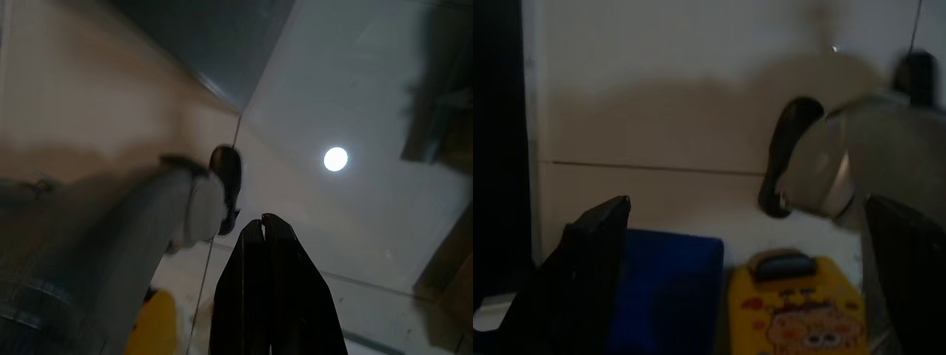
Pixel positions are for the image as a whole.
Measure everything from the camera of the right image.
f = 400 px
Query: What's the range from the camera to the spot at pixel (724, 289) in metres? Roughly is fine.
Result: 0.64
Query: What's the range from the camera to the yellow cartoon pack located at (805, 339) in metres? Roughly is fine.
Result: 0.48
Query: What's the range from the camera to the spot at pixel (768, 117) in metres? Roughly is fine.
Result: 0.59
